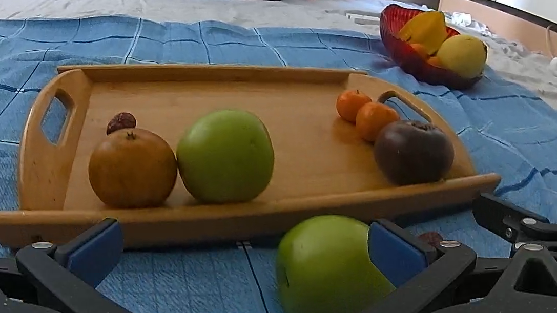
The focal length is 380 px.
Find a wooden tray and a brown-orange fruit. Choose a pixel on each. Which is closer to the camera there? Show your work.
Wooden tray: at (301, 92), depth ≈ 43.2 cm
Brown-orange fruit: at (131, 167), depth ≈ 20.6 cm
Depths: 20.6 < 43.2
Answer: brown-orange fruit
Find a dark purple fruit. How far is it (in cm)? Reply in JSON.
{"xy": [413, 151], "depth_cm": 26.2}
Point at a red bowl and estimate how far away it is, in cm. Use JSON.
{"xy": [404, 51], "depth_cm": 58.3}
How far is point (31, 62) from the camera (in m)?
0.413
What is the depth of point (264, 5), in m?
1.045
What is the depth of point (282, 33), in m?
0.679
